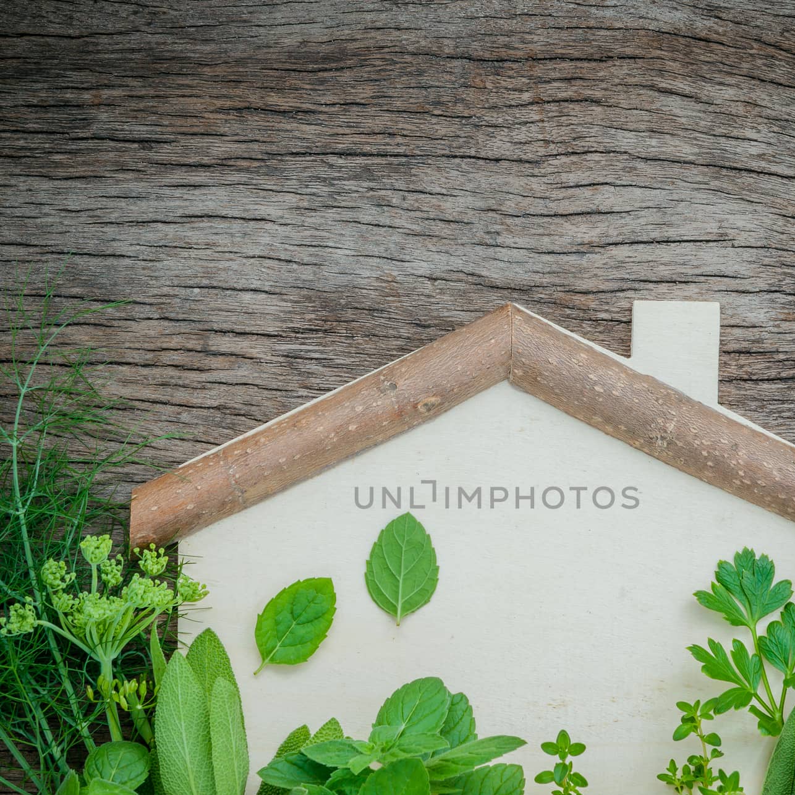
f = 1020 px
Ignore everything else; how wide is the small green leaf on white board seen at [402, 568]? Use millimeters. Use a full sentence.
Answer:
The span of the small green leaf on white board seen at [402, 568] from edge to edge is 24 mm.
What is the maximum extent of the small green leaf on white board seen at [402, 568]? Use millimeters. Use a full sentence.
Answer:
End to end, the small green leaf on white board seen at [402, 568] spans about 38 mm.
